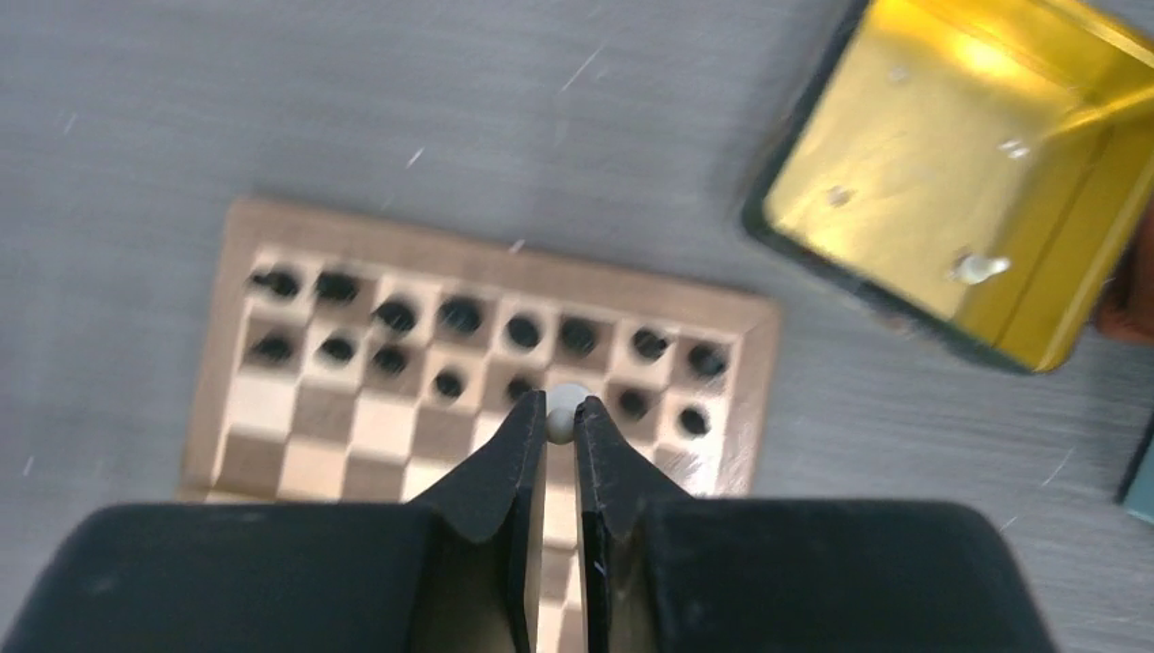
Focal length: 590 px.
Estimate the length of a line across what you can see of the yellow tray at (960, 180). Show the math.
True span ≈ 17.4 cm
Edge pixels: (819, 69), (1131, 230)
Span in pixels = sqrt((1131 - 819)^2 + (230 - 69)^2) = 351 px
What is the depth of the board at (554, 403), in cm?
29.9
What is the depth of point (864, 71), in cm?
32.8
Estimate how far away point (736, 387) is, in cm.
30.3
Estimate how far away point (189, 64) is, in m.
0.315
